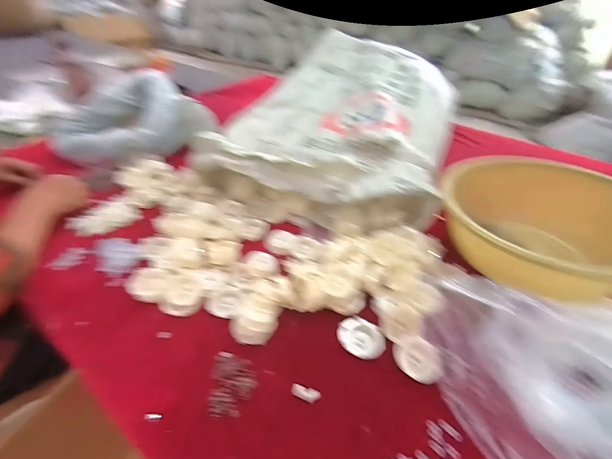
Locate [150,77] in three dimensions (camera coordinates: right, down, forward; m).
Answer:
(-0.431, -0.424, 0.845)

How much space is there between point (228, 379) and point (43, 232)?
0.461 metres

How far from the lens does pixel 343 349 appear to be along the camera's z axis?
0.451 meters

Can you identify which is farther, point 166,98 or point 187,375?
point 166,98

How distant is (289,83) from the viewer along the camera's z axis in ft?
2.819

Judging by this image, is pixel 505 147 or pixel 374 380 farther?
pixel 505 147

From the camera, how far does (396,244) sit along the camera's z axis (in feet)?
1.780

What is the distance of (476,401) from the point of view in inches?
14.94

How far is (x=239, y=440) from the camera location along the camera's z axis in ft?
1.243

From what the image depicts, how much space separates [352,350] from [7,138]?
1.280m

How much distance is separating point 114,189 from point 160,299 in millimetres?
378

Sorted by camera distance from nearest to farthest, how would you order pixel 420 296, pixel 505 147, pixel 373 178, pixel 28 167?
pixel 420 296, pixel 373 178, pixel 28 167, pixel 505 147

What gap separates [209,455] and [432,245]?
47.8cm

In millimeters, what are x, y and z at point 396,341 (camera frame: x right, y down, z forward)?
(134, 167, 453)

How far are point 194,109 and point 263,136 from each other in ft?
1.279

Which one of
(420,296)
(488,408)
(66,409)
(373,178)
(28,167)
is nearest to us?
(488,408)

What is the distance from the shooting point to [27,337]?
0.619 metres

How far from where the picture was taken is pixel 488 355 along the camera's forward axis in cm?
39.8

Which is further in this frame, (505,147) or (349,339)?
(505,147)

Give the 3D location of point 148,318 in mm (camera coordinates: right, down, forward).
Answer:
(-251, 142, 483)

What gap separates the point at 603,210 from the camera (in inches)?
23.14

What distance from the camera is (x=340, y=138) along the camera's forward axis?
2.341 ft

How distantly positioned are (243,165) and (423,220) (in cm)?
38.0
